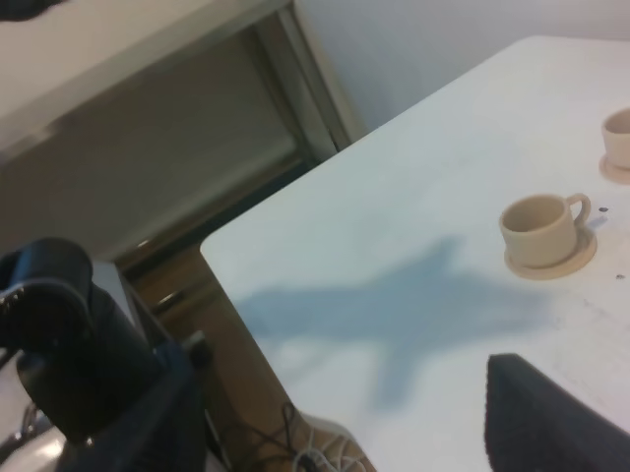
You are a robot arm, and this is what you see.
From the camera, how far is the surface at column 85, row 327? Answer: It's about 0.47 metres away.
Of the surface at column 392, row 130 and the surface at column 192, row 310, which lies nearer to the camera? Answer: The surface at column 392, row 130 is in front.
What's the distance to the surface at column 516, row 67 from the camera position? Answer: The depth is 0.85 metres.
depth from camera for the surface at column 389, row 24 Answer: Approximately 1.42 metres.
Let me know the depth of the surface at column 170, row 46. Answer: The surface at column 170, row 46 sits about 1.89 metres away.
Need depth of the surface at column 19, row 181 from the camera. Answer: About 2.15 metres.
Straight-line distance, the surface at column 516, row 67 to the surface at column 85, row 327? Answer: About 0.68 metres.
